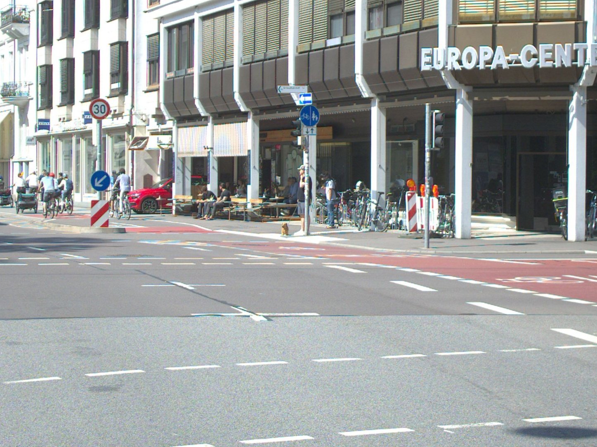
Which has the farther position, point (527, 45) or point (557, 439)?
point (527, 45)

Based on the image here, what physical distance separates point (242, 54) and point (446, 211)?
15.4m

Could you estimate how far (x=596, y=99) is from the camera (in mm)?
34119

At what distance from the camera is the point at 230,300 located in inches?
675

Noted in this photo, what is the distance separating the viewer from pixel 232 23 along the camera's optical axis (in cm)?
4951

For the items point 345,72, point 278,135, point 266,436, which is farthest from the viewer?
point 278,135

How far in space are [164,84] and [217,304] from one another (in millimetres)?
41322

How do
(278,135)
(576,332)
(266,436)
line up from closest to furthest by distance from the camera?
(266,436) → (576,332) → (278,135)

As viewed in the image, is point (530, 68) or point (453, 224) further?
point (453, 224)

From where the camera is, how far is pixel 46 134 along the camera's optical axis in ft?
248

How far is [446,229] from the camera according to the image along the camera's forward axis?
3598 centimetres

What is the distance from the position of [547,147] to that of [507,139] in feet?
18.0

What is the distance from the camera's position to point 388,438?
8.75 meters

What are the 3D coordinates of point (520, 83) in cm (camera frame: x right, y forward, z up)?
(543, 3471, 342)

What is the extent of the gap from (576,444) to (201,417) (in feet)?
7.97

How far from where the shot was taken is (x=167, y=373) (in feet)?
37.4

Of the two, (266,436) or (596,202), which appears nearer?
(266,436)

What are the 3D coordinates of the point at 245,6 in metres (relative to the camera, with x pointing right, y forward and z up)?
(-1.83, 48.47, 7.39)

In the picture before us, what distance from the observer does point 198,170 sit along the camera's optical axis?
5550 cm

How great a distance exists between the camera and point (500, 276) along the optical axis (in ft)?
71.5

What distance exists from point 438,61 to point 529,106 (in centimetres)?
425

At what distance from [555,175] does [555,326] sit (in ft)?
76.2

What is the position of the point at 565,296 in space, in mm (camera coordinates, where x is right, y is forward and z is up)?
(3578, 19078, -969)
